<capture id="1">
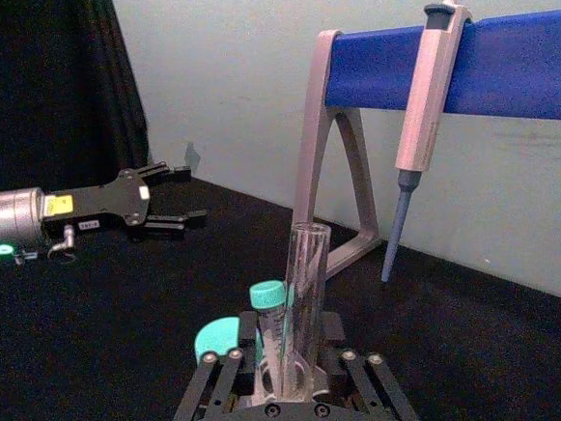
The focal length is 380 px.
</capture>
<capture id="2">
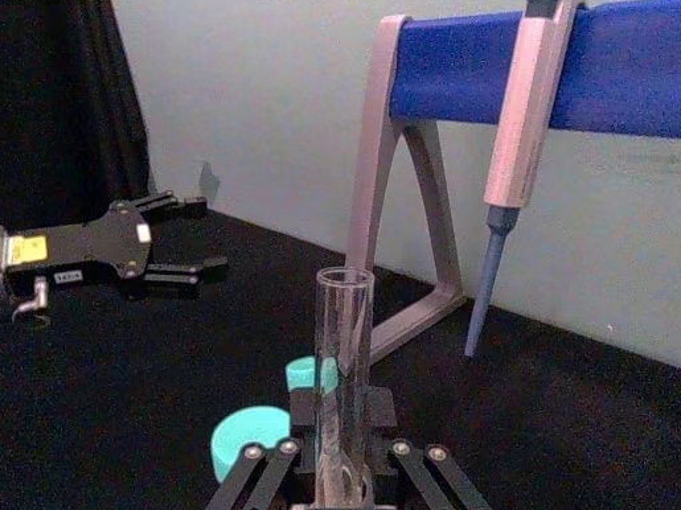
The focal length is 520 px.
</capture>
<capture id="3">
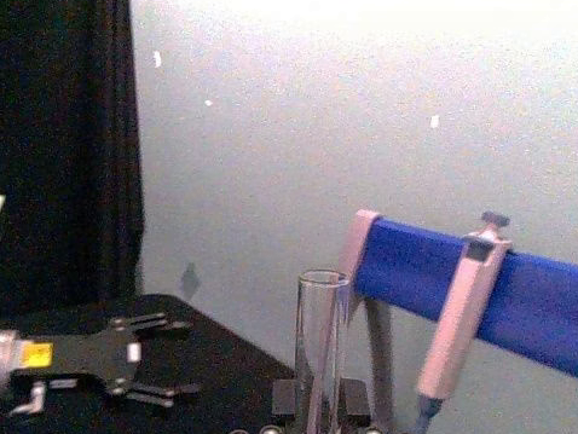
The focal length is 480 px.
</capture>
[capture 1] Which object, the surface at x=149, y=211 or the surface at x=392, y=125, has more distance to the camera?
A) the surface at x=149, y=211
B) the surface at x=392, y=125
B
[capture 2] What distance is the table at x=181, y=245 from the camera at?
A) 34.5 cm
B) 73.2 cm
B
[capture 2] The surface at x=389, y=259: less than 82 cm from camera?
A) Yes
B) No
A
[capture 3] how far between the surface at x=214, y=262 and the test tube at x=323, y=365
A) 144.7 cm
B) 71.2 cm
B
